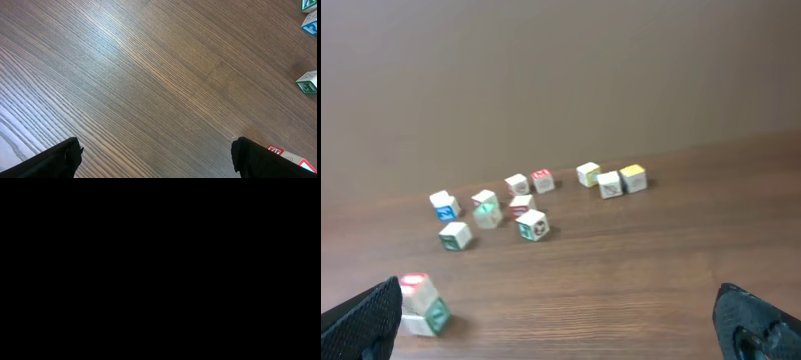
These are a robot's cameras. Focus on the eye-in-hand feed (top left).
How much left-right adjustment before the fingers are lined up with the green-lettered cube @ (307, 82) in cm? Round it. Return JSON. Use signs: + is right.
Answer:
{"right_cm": 25}
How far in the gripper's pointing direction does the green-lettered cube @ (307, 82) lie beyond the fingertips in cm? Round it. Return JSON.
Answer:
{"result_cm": 18}
